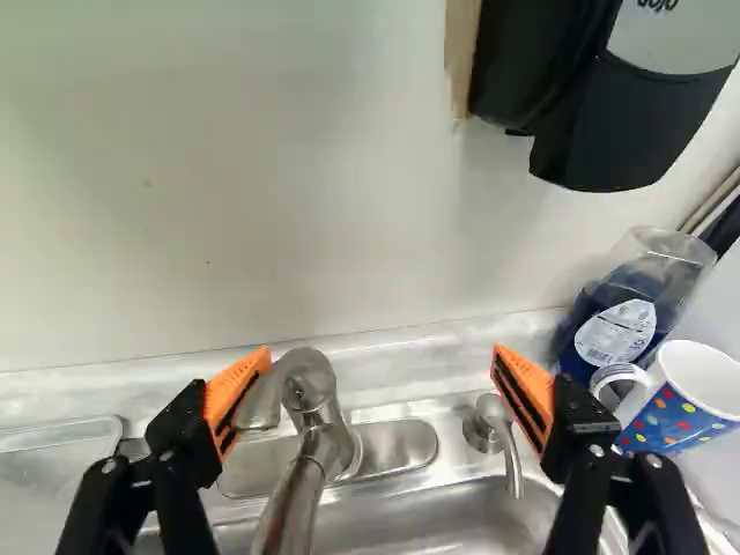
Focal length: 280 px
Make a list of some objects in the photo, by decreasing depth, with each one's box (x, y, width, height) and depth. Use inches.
- metal faucet: [462, 393, 62, 107]; 12.7 in
- metal sink: [135, 391, 492, 164]; 12.5 in
- blue soap bottle: [553, 227, 164, 159]; 11.1 in
- metal faucet: [236, 347, 126, 208]; 8.2 in
- black soap dispenser: [469, 0, 271, 192]; 4.9 in

